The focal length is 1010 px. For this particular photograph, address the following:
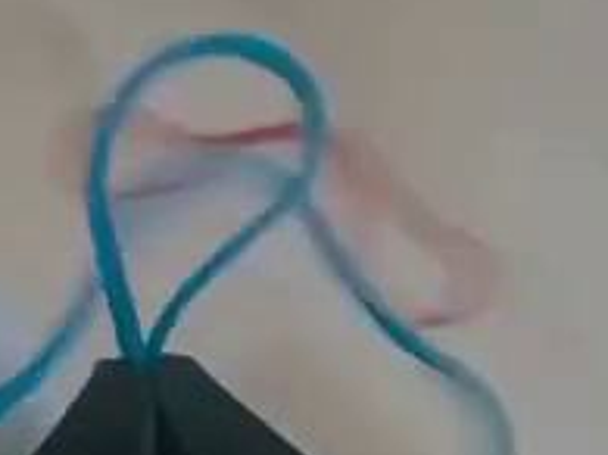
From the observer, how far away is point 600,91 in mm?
336

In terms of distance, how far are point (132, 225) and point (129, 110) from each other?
3.8 cm

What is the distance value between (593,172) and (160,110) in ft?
0.428

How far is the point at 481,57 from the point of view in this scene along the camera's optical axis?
13.24 inches

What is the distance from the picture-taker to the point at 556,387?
31.9 cm

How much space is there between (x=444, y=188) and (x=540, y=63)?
4.8cm

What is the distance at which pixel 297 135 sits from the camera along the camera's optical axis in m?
0.329

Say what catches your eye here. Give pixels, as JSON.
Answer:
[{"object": "blue band", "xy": [213, 191]}, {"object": "red band", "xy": [397, 225]}]

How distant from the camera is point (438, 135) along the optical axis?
331 millimetres

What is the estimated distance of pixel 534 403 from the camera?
31.8cm

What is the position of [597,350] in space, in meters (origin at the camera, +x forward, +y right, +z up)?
(0.322, 0.081, -0.036)

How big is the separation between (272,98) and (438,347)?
91 millimetres

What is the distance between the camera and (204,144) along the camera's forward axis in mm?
327

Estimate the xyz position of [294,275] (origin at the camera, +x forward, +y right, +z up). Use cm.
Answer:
(32.1, -0.4, -1.5)

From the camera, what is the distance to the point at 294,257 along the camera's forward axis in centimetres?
32.2
